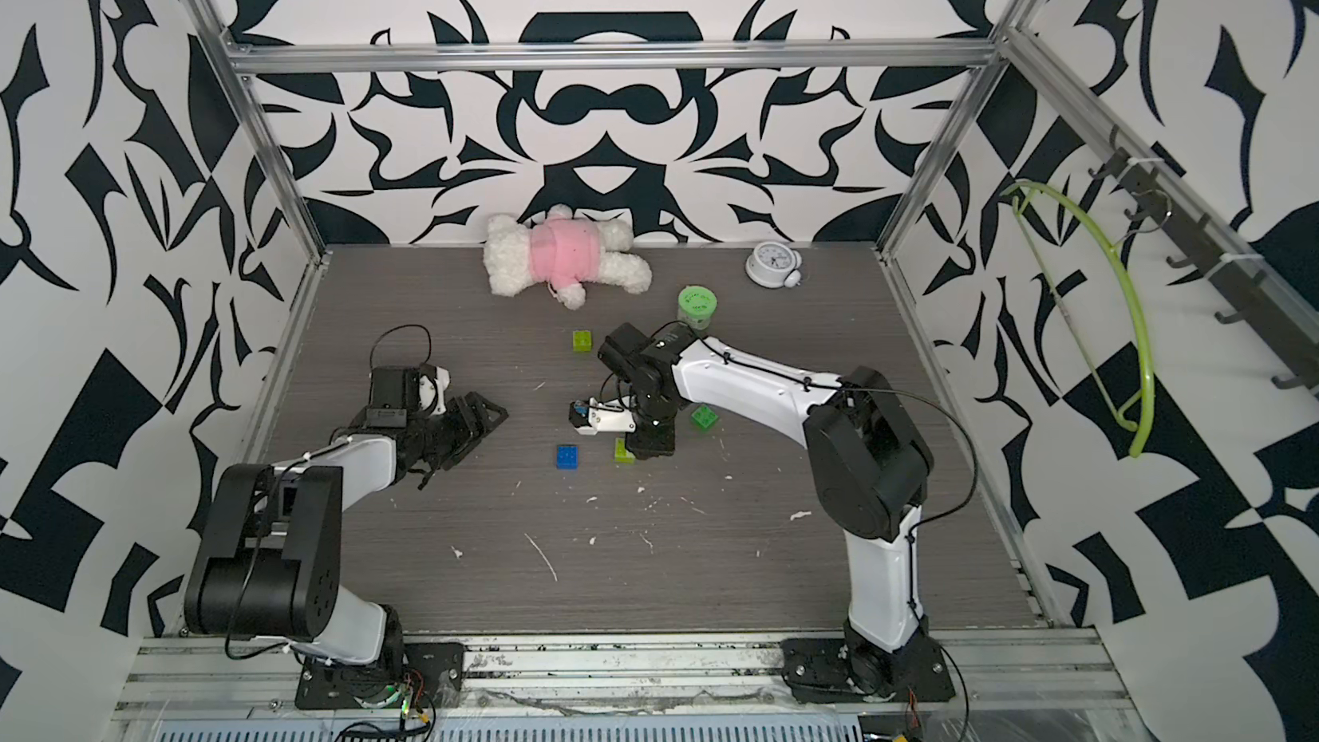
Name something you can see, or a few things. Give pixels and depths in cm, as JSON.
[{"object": "white alarm clock", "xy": [769, 263], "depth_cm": 115.9}, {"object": "white plush teddy pink shirt", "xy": [566, 254], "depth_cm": 109.6}]
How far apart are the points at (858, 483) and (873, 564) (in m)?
0.134
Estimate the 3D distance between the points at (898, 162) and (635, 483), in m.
0.778
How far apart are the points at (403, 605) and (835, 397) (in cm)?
63.3
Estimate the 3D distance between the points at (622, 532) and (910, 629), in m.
0.369
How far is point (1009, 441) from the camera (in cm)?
93.9
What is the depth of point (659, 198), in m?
1.191
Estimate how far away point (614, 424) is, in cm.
83.6
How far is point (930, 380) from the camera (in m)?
1.062
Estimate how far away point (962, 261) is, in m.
1.048
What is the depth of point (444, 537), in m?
0.873
